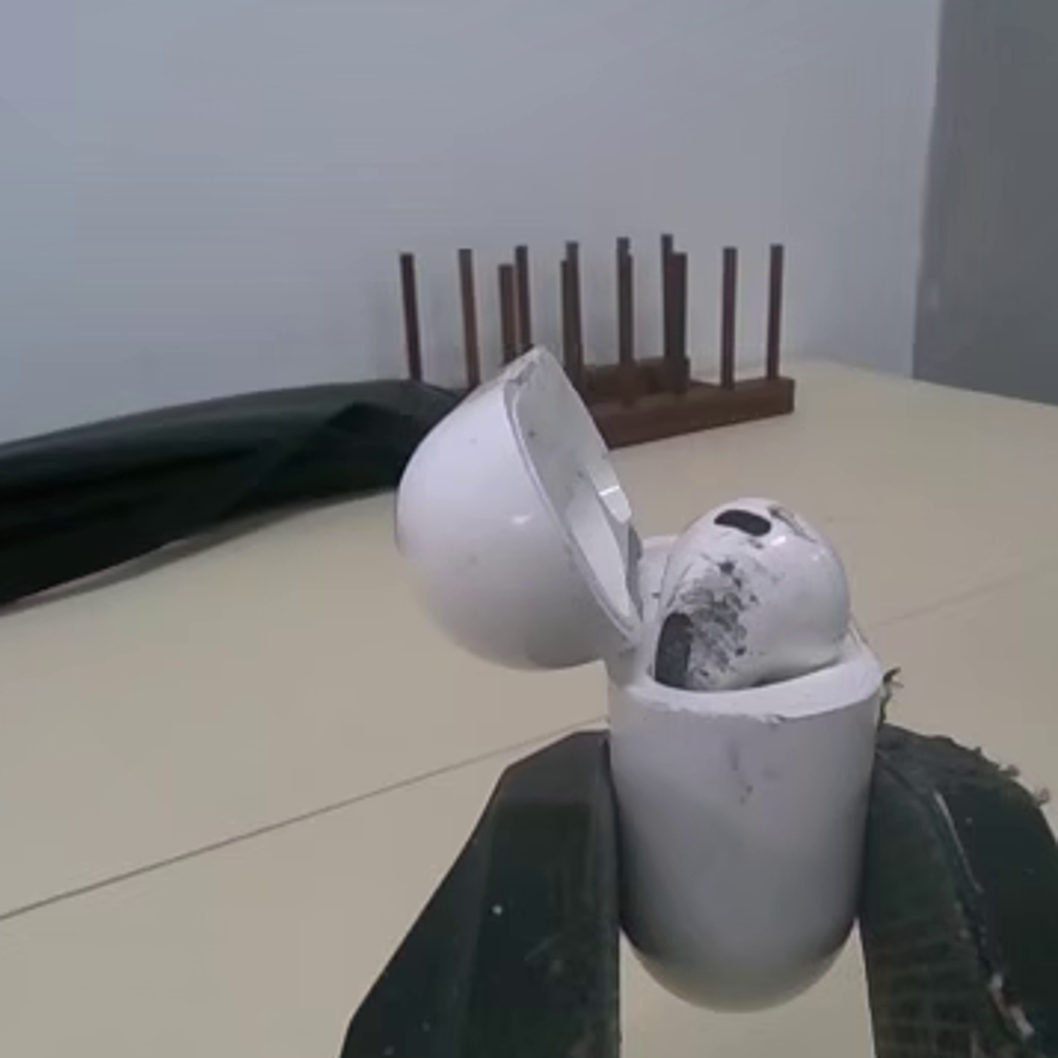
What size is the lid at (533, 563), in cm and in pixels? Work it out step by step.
Actual size ≈ 2.0 cm
Edge pixels: (460, 407), (579, 662)
Apparent size = √((579 − 460)² + (662 − 407)²) = 281 px
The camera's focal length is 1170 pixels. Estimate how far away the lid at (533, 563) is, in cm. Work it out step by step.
Distance = focal length × actual size / apparent size = 1170 × 2.0 / 281 = 8.3 cm
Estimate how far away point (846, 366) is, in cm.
87.1
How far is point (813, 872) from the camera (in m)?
0.084
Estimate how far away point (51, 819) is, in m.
0.294
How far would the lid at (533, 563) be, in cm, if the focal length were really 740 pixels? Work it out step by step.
Distance = focal length × actual size / apparent size = 740 × 2.0 / 281 = 5.3 cm
